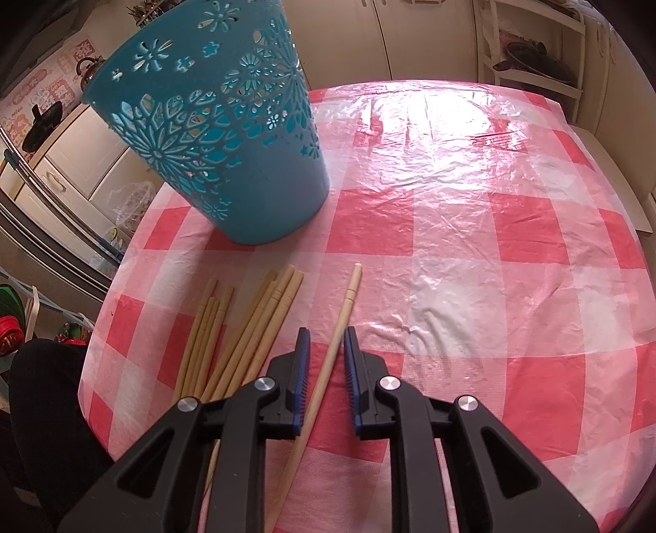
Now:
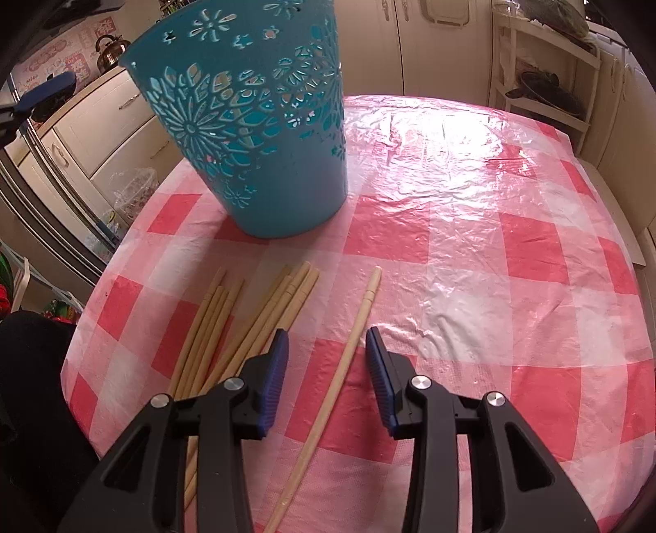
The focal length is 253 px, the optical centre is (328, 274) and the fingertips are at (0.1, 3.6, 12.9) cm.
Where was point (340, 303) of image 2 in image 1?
[324, 304]
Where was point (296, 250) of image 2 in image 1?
[280, 253]
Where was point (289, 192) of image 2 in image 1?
[263, 199]
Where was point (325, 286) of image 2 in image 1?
[309, 288]
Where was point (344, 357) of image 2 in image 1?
[327, 358]
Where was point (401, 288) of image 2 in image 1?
[385, 283]
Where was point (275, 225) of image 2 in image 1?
[257, 231]
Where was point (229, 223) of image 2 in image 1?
[217, 233]
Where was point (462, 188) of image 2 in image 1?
[448, 170]
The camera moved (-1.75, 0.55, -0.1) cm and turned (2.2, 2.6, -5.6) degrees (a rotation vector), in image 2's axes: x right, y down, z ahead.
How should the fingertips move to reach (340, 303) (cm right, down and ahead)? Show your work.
Match in image 1: (324, 304)
Lens distortion: small
Without the rotation = (324, 304) rotated by (-2.2, -2.6, 5.6) degrees = (309, 313)
Disparity in x = 309 - 340 = -31 px
Pixels from centre = 309 - 328 = -19 px
Depth = (focal length * move right - pixels from centre * move ahead) / disparity = (253 * (-1.75) - (-19) * (-0.1)) / (-31) = (-442.75 - 1.9) / (-31) = -444.65 / (-31) = 14.3 cm
Right of the camera = (x - centre x) * depth / focal length = (340 - 328) * 14.3 / 253 = 0.7 cm
Down from the camera = (y - centre y) * depth / focal length = (303 - 274) * 14.3 / 253 = 1.6 cm
Offset = (right, down, depth) - fingertips = (0.7, 1.6, 14.3) - (0.1, 3.6, 12.9) = (0.6, -2.0, 1.4) cm
Between the fingers? no
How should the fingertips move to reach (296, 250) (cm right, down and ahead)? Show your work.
Match in image 1: (280, 253)
Lens distortion: small
Without the rotation = (280, 253) rotated by (-2.2, -2.6, 5.6) degrees = (270, 257)
Disparity in x = 270 - 296 = -26 px
Pixels from centre = 270 - 328 = -58 px
Depth = (focal length * move right - pixels from centre * move ahead) / disparity = (253 * (-1.75) - (-58) * (-0.1)) / (-26) = (-442.75 - 5.8) / (-26) = -448.55 / (-26) = 17.3 cm
Right of the camera = (x - centre x) * depth / focal length = (296 - 328) * 17.3 / 253 = -2.2 cm
Down from the camera = (y - centre y) * depth / focal length = (250 - 274) * 17.3 / 253 = -1.6 cm
Offset = (right, down, depth) - fingertips = (-2.2, -1.6, 17.3) - (0.1, 3.6, 12.9) = (-2.3, -5.2, 4.4) cm
Between the fingers? no
